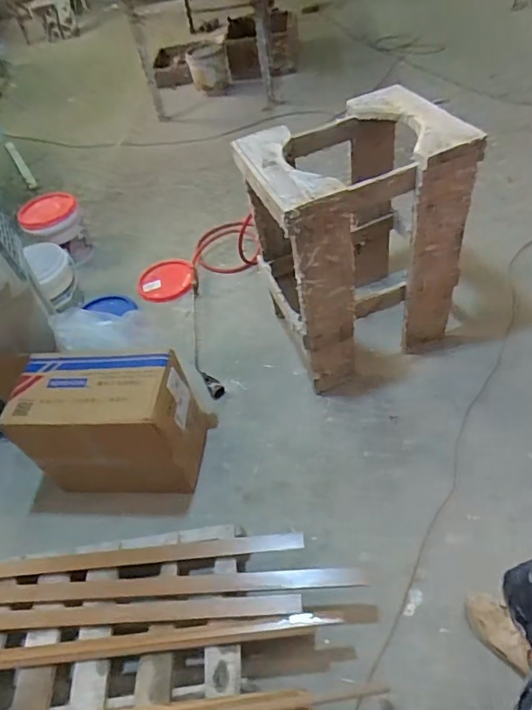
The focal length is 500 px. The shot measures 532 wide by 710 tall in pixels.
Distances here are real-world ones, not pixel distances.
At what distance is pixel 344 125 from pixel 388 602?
1.328 metres

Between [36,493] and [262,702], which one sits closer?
[262,702]

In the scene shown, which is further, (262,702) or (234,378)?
(234,378)

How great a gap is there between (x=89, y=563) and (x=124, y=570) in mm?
90

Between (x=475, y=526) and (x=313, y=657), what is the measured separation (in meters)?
0.552

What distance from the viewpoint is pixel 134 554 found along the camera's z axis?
1.271m

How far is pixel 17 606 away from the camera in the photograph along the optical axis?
1226 mm

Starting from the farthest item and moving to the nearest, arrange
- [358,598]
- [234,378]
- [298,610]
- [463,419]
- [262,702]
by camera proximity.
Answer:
1. [234,378]
2. [463,419]
3. [358,598]
4. [298,610]
5. [262,702]

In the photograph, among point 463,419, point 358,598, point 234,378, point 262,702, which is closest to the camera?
point 262,702

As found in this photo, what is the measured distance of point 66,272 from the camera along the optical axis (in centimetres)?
212.8

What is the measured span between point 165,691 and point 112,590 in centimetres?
26.4

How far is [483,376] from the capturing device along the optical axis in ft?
5.578

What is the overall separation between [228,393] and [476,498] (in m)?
0.862

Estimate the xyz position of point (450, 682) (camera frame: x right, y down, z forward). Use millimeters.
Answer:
(415, 737, 1115)

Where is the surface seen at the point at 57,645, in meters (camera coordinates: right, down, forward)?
(-0.480, 0.671, 1.151)

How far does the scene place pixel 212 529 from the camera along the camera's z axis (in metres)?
1.322

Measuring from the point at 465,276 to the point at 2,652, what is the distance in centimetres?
202.3

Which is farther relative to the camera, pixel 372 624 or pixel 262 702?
pixel 372 624

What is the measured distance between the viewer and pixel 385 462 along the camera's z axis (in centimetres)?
151.5

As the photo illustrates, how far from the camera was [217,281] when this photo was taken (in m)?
2.216

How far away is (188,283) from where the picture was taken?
2.200 m

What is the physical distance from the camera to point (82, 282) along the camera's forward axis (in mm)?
2343

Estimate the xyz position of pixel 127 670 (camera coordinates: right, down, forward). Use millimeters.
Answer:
(-342, 781, 1233)
